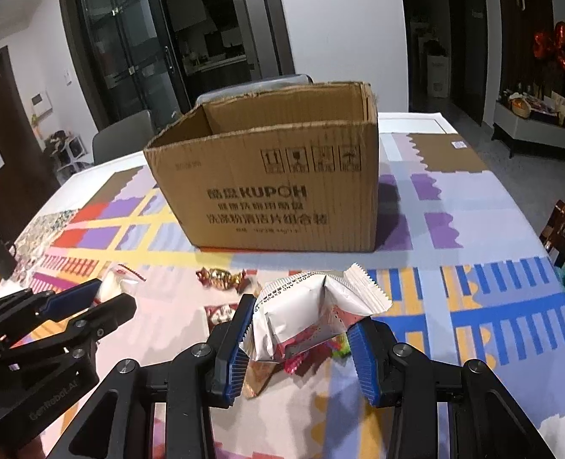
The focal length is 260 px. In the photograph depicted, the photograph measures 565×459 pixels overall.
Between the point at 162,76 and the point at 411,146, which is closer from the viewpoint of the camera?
the point at 411,146

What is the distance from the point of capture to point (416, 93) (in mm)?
2726

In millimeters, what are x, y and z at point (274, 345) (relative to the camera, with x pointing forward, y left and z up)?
(88, 3, -42)

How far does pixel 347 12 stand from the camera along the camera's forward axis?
899 millimetres

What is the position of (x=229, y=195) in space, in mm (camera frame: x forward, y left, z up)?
(252, 52, 33)

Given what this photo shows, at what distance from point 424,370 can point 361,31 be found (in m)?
1.386

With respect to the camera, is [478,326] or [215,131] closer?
[478,326]

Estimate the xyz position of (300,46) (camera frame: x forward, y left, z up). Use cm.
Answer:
(107.6, -7.2, 91.3)

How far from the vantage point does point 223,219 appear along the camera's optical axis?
28.0cm

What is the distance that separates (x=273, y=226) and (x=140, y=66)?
178.7 cm

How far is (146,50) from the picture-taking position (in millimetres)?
1232

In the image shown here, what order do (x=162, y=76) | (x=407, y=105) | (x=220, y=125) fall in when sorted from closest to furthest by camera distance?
(x=220, y=125) < (x=407, y=105) < (x=162, y=76)

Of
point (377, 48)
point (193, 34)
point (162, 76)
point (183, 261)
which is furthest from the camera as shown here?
point (193, 34)

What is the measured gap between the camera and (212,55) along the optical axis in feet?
10.057

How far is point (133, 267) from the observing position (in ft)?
1.113

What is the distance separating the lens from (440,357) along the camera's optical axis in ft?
0.565

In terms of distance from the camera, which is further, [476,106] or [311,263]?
[476,106]

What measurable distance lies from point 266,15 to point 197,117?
1208 mm

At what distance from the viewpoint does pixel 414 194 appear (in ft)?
1.065

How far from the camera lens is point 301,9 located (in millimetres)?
931

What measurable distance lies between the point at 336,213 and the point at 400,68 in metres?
1.260

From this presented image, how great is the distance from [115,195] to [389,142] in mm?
632

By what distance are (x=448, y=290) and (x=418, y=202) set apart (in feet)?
0.454
